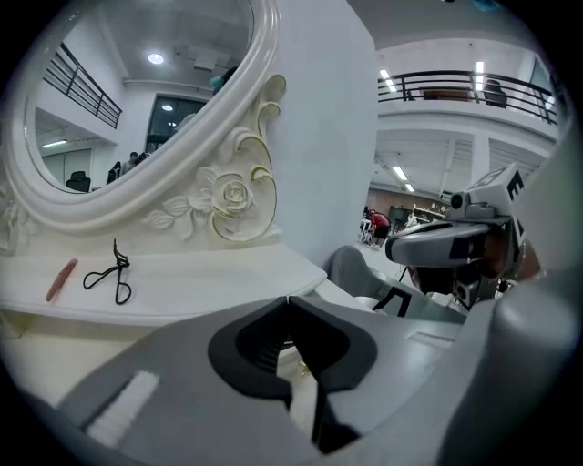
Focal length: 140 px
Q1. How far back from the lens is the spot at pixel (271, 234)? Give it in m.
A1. 0.276

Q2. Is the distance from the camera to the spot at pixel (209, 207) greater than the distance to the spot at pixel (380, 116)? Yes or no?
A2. No.

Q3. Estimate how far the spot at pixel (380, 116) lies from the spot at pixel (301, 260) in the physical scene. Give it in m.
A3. 3.060

